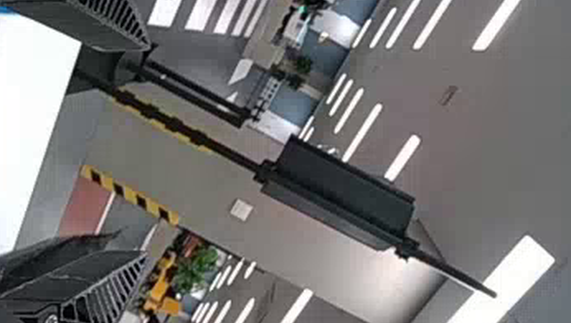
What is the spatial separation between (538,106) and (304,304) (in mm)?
3504

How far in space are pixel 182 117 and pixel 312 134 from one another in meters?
9.25

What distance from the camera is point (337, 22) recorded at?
11.80 m

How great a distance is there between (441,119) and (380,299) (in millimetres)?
2206

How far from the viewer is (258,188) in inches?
97.36

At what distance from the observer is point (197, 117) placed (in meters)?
2.58

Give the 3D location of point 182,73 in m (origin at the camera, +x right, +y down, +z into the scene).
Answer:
(-1.066, -0.915, 3.635)

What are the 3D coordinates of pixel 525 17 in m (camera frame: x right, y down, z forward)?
(2.257, -1.361, 3.330)

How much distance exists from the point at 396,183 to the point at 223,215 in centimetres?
237.4

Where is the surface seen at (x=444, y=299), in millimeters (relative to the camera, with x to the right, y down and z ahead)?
(1085, 940, 2476)

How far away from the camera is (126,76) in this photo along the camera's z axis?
2.36 metres

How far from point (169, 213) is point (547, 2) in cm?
366.3

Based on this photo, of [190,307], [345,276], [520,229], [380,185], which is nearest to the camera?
[380,185]

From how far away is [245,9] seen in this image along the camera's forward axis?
4.76m

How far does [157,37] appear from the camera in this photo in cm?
260.9

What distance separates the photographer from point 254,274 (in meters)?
7.61

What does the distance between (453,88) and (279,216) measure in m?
2.75

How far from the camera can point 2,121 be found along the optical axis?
431 mm

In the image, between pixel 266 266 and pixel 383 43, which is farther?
pixel 383 43

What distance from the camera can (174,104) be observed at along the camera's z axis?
2590mm

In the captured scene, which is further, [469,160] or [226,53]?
[226,53]

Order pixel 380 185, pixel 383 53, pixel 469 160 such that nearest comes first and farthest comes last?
1. pixel 380 185
2. pixel 469 160
3. pixel 383 53

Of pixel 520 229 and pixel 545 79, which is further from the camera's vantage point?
pixel 545 79
